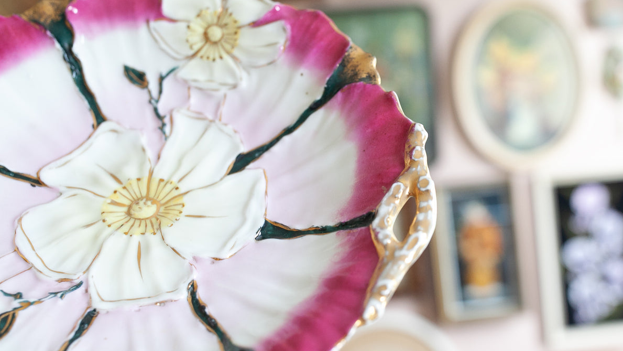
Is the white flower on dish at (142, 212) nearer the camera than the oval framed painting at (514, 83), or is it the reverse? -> The white flower on dish is in front.
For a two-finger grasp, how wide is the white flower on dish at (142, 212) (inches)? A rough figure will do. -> The white flower on dish at (142, 212): about 5 inches.
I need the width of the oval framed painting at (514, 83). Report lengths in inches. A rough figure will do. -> Maybe 9 inches.
